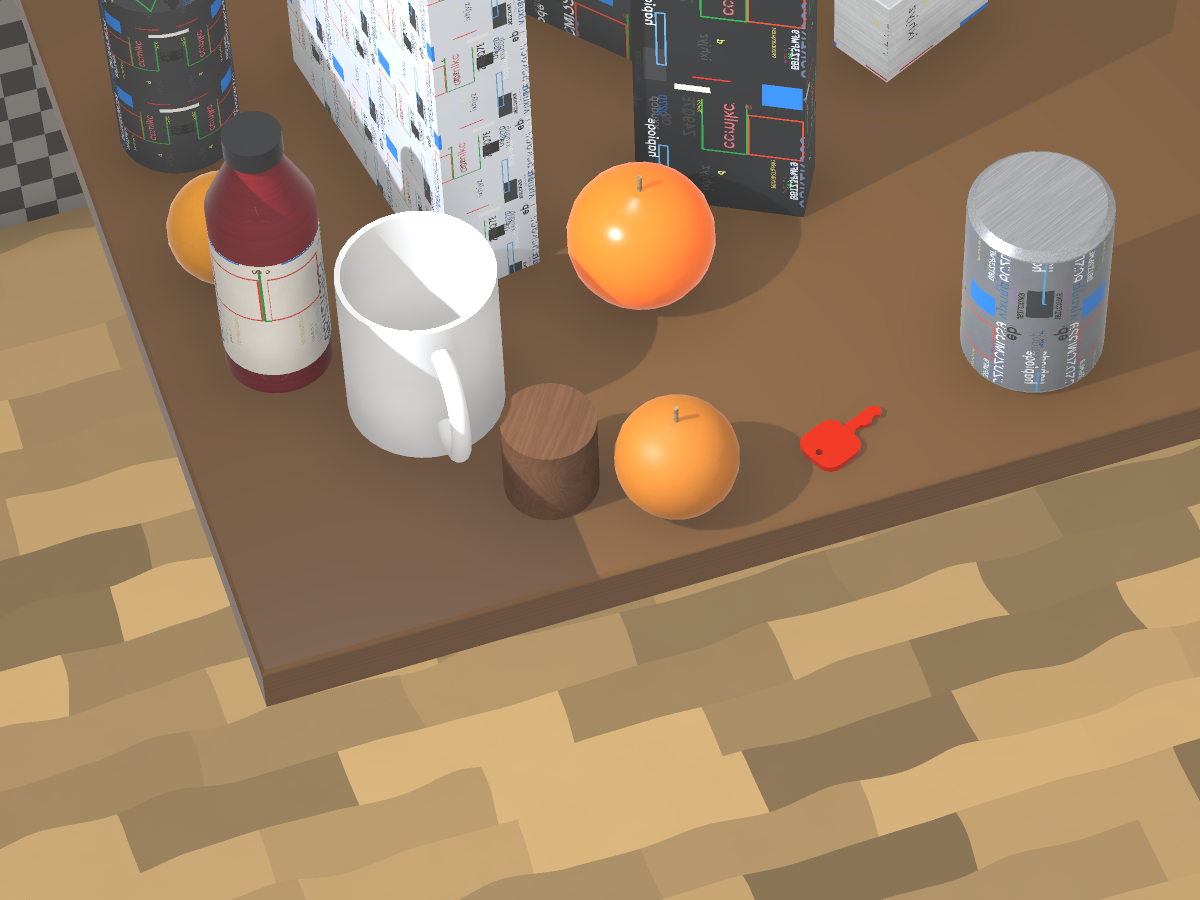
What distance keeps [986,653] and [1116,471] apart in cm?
19.7

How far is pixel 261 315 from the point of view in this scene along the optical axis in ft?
7.60

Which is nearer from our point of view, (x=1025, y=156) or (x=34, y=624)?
(x=1025, y=156)

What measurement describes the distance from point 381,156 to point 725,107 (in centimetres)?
18.7

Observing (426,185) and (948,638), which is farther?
(948,638)

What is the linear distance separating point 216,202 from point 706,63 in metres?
0.27

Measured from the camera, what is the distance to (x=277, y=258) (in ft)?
7.50

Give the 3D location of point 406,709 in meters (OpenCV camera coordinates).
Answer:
(-0.140, 0.188, 3.336)

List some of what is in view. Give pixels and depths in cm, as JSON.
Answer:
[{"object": "key", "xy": [836, 440], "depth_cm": 233.3}, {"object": "cylinder", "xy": [549, 451], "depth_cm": 227.5}]

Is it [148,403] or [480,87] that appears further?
[148,403]

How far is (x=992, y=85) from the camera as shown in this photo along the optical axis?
248.6 centimetres

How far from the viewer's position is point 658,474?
2268 millimetres

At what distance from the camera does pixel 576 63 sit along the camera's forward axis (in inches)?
98.60

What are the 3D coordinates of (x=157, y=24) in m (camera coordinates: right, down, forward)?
(-0.228, -0.219, 2.364)

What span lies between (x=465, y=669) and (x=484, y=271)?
42.26 inches

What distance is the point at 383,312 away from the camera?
2359 millimetres

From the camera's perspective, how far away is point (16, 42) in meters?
3.48

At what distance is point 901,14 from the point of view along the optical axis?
2457 millimetres
